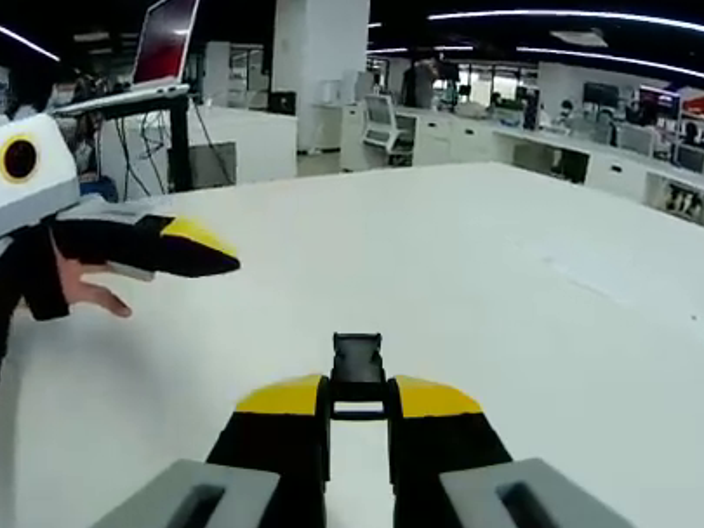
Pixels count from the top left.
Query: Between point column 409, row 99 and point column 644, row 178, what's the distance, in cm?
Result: 344.0 centimetres
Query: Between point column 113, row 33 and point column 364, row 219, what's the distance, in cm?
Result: 637.3 centimetres
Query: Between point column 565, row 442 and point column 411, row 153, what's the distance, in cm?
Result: 320.2 centimetres
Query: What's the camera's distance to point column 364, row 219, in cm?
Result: 49.7 centimetres
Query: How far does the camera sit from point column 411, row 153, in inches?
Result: 124.2 inches
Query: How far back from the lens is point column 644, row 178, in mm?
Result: 1426 millimetres
